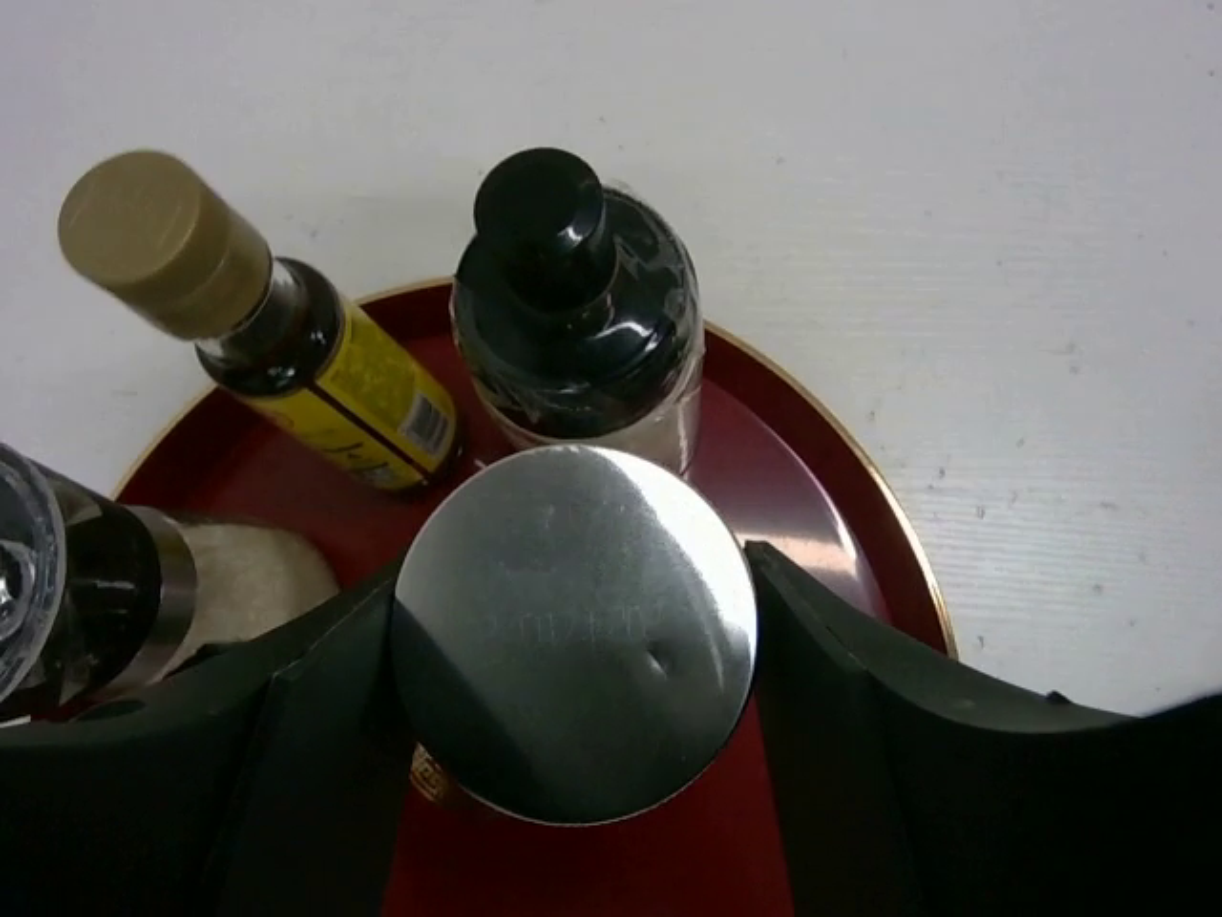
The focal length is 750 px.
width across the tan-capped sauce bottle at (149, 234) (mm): 34
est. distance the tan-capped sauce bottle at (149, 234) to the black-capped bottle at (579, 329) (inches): 3
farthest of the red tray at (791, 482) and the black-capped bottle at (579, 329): red tray
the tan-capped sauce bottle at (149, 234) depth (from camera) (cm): 13
